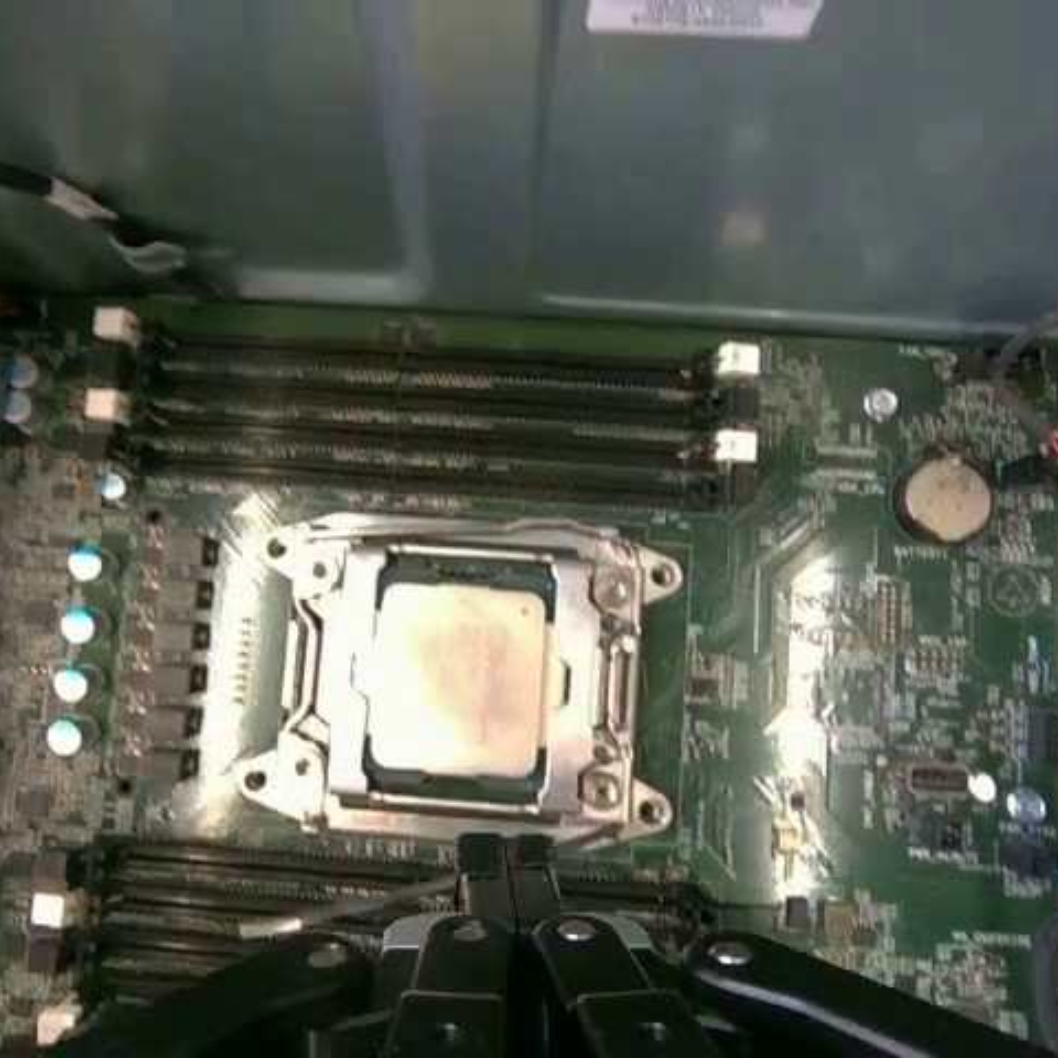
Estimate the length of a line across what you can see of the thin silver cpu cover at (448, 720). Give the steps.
Real size ~ 7.5 cm
Opposite edges: (442, 838), (461, 519)
Size in the image = sqrt((461 - 442)**2 + (838 - 519)**2) = 320 px
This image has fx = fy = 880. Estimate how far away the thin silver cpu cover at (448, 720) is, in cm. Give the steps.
Distance from the camera = focal length * real size / size in the image = 880 * 7.5 / 320 = 20.6 cm
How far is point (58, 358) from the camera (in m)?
0.22
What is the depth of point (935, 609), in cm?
20.9
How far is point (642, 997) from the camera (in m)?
0.09
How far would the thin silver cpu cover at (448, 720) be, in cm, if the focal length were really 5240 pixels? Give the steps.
Distance from the camera = focal length * real size / size in the image = 5240 * 7.5 / 320 = 122.8 cm
